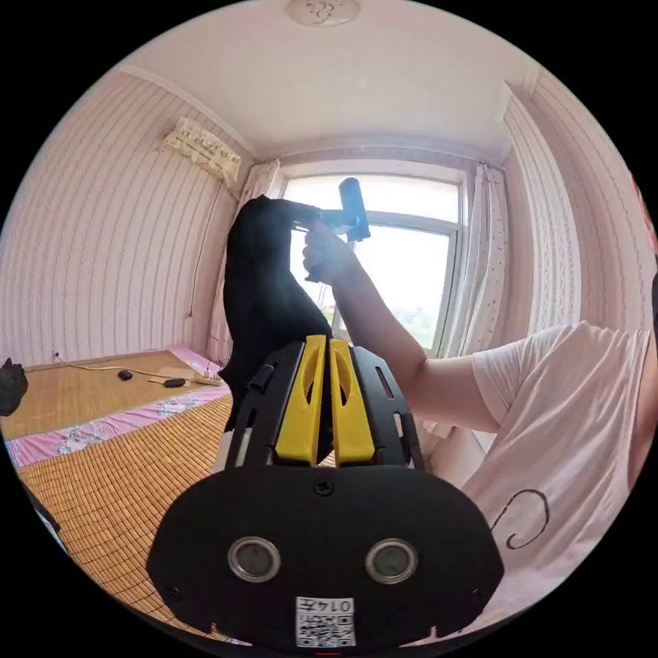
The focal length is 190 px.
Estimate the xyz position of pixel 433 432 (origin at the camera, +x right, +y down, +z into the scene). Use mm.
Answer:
(996, 929, 1589)

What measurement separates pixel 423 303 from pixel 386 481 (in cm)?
213.0

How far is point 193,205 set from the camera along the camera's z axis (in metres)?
1.474

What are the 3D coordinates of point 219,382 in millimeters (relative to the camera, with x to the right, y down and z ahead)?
(-906, 373, 1402)

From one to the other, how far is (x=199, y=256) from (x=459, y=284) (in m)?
2.822

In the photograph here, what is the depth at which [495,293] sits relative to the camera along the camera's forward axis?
1.132m

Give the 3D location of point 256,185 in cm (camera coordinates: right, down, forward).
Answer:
(-88.9, -179.0, 178.2)

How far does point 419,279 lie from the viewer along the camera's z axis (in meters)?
1.899

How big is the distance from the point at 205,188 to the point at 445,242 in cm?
270.4

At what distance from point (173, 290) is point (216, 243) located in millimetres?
774

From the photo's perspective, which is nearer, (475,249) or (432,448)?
(475,249)

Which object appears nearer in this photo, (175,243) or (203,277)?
(175,243)

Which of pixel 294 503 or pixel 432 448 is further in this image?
pixel 432 448

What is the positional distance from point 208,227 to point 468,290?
2755 mm

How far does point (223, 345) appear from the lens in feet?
7.267

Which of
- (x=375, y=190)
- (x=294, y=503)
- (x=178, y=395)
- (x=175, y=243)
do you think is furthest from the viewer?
(x=375, y=190)

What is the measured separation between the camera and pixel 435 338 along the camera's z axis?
5.985ft

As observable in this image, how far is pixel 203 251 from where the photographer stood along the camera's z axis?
6.000 feet

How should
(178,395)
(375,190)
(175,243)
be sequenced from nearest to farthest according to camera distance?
(178,395) < (175,243) < (375,190)

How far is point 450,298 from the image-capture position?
5.618 feet

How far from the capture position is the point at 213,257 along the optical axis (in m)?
1.994

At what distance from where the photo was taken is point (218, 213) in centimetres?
178.3

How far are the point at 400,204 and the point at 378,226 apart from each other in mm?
382
